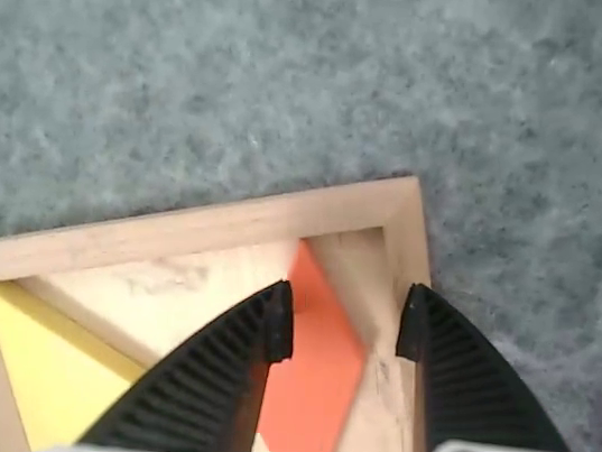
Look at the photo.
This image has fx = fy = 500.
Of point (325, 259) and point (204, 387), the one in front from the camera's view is point (204, 387).
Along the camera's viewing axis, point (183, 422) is 85 millimetres out.
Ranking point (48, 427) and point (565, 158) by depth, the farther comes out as point (48, 427).
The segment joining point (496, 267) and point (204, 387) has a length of 78 millimetres.
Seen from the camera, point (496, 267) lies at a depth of 128 millimetres.
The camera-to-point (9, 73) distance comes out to 130 millimetres.
